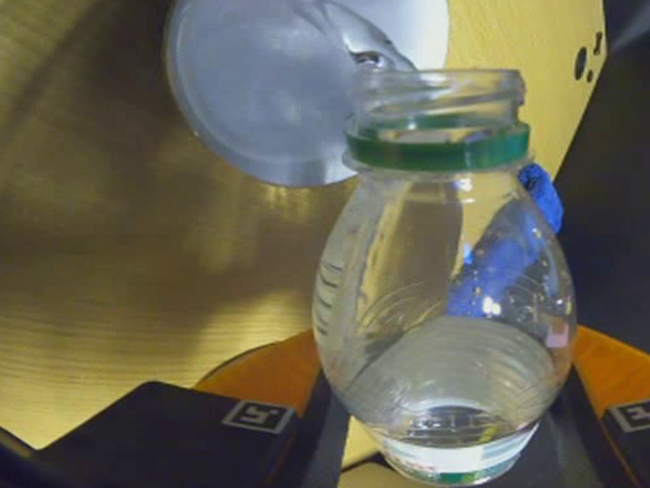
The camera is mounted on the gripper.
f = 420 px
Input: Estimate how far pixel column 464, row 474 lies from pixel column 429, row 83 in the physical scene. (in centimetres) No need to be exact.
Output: 13cm
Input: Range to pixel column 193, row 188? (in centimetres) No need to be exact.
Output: 13cm
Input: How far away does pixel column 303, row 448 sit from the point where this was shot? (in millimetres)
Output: 82mm
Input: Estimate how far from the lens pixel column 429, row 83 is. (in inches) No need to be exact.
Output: 3in
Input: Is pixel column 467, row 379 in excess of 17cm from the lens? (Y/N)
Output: N
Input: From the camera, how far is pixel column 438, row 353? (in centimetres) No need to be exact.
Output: 8cm
